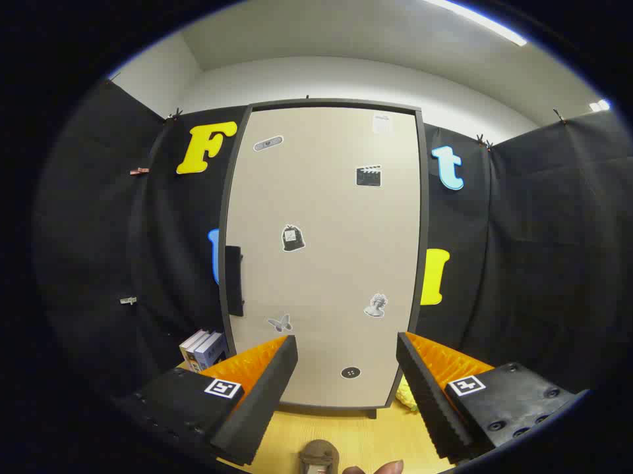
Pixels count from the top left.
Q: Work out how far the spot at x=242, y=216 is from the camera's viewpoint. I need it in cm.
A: 37.7 centimeters
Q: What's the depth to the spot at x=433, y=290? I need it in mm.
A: 944 millimeters
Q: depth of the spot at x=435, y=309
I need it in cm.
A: 94.0 centimeters
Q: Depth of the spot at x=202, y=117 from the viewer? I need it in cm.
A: 88.9 centimeters
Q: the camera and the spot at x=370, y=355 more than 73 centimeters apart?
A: No
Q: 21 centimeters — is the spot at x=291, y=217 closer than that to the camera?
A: No
